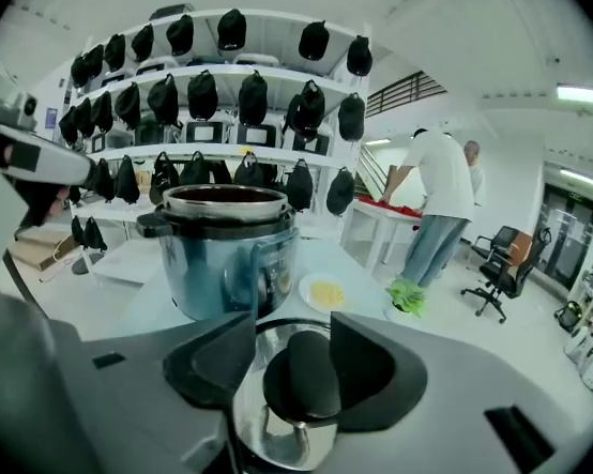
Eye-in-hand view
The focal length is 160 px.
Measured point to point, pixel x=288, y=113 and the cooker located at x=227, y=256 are 0.776 m apart.
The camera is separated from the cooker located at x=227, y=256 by 0.188 m.
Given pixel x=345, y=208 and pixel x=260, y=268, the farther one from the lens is pixel x=345, y=208.
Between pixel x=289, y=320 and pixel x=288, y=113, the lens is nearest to pixel x=289, y=320.
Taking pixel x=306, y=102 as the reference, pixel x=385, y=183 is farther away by 3.161 m.
